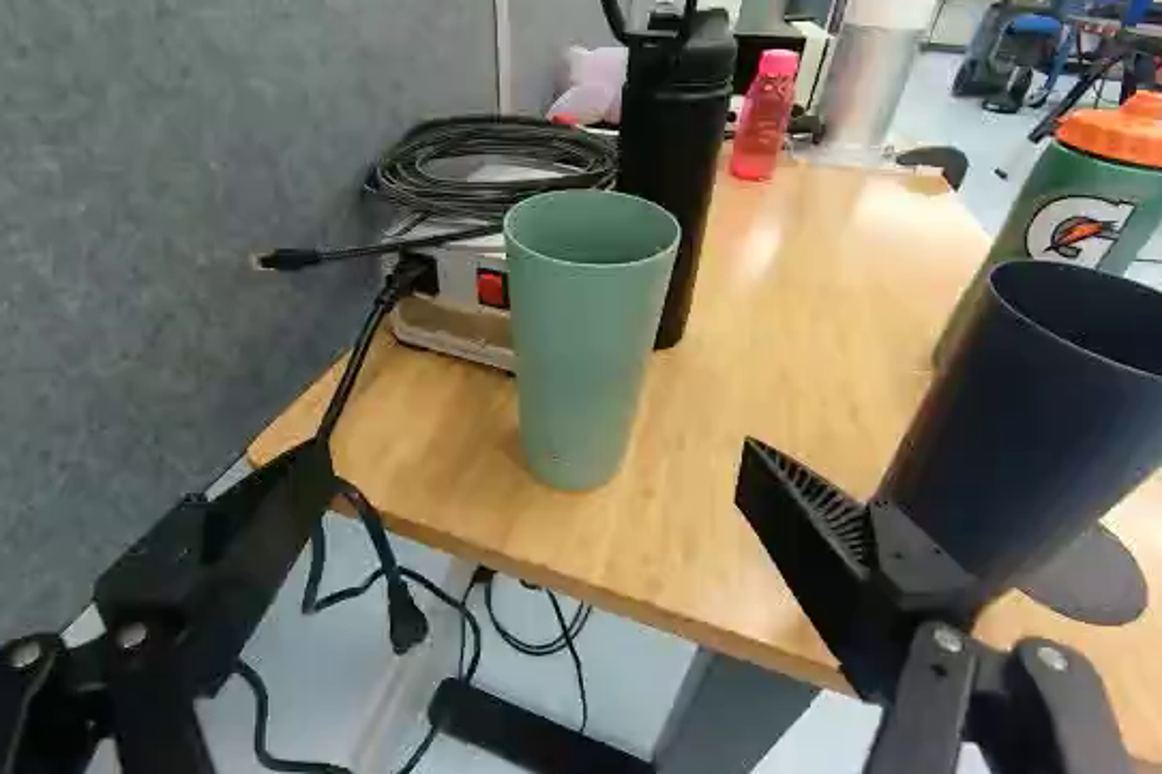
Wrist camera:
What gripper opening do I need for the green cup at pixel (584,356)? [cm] 7.5
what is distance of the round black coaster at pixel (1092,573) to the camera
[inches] 11.1
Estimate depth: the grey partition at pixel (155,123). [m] 0.295
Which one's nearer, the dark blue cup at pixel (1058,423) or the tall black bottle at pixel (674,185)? dark blue cup
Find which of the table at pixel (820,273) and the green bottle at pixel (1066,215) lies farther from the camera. table
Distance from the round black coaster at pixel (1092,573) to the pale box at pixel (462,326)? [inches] 16.5
